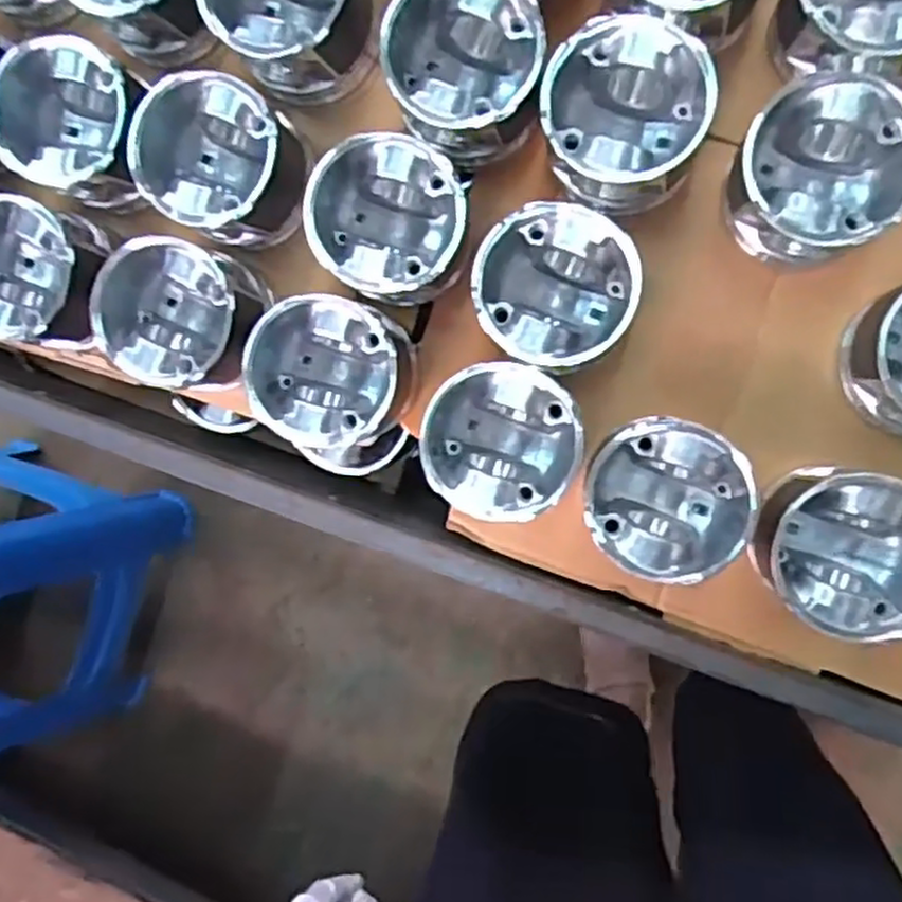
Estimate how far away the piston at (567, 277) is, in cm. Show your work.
Opposite edges: (469, 284), (643, 284)
Physical size ~ 10.8 cm
Size in the image = 643 - 469 = 174 px
Focal length ~ 810 px
Distance from the camera = focal length * physical size / size in the image = 810 * 10.8 / 174 = 50.3 cm
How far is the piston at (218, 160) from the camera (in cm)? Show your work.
Opposite edges: (127, 161), (311, 161)
Physical size ~ 12.0 cm
Size in the image = 311 - 127 = 184 px
Distance from the camera = focal length * physical size / size in the image = 810 * 12.0 / 184 = 52.8 cm
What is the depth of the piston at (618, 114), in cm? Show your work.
Opposite edges: (628, 12), (628, 215)
Physical size ~ 12.3 cm
Size in the image = 215 - 12 = 203 px
Distance from the camera = focal length * physical size / size in the image = 810 * 12.3 / 203 = 49.1 cm
